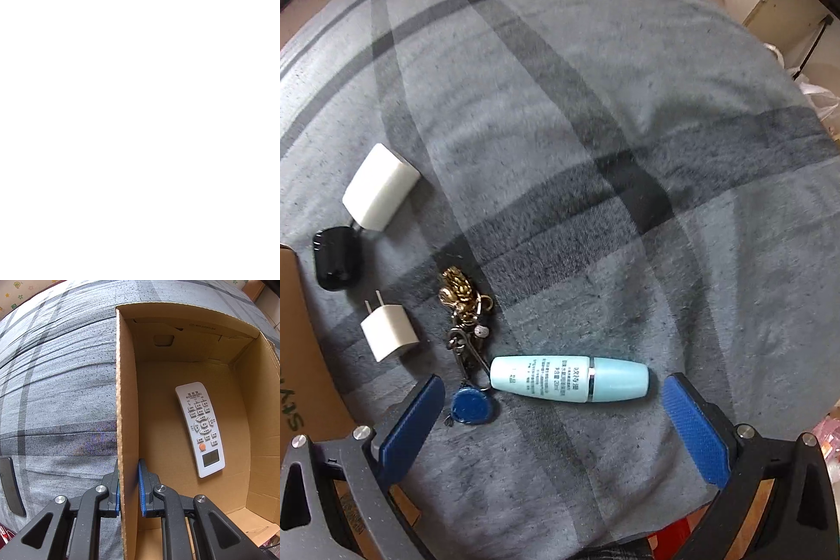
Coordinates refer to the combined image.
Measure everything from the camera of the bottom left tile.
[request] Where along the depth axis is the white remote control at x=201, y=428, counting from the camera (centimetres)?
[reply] 16.9
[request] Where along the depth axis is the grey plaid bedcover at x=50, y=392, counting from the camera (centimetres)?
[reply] 21.1
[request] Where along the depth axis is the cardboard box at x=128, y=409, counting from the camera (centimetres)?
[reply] 10.1
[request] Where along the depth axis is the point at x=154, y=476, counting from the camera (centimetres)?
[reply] 9.1
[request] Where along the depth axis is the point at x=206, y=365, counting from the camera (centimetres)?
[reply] 21.0
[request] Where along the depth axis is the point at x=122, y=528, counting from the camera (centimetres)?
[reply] 6.8
